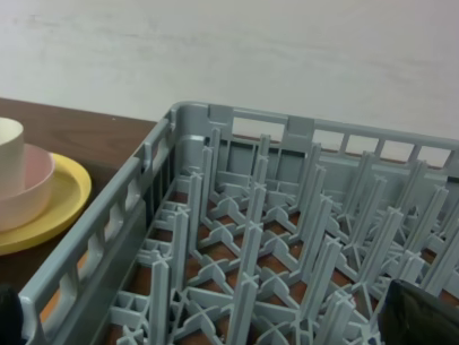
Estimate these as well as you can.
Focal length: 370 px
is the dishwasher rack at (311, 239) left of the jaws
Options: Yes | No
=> No
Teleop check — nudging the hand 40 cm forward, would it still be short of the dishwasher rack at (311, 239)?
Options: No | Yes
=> No
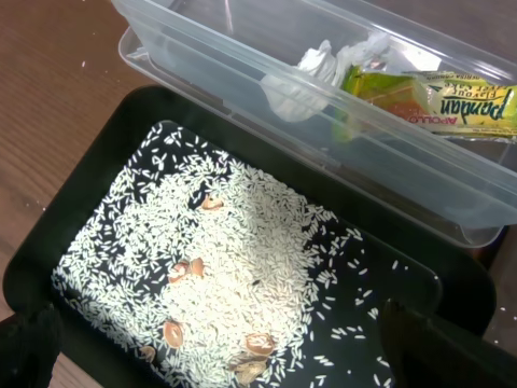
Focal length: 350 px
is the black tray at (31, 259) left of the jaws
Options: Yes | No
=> Yes
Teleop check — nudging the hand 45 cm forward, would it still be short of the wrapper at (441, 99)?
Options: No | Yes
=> No
